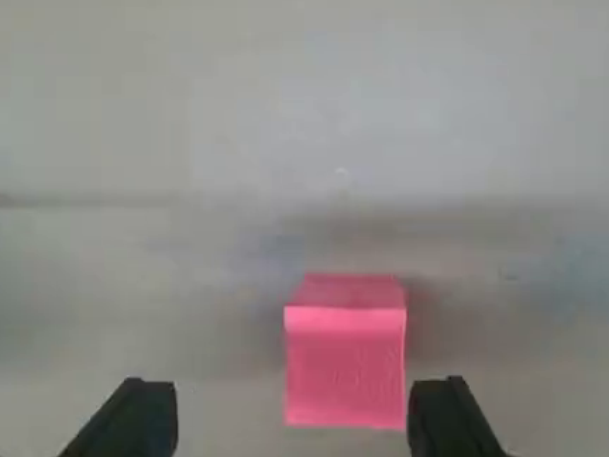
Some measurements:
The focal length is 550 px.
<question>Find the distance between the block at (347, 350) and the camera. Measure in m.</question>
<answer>The depth is 0.264 m.</answer>
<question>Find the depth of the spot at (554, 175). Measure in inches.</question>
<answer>I'd say 14.3 in.</answer>
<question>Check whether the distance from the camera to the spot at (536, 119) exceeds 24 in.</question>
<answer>No.</answer>
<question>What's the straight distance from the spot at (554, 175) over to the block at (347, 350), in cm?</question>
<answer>approx 20.2 cm</answer>
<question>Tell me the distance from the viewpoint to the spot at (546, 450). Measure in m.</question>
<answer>Depth: 0.380 m.</answer>
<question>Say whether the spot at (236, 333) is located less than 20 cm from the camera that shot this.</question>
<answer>No.</answer>
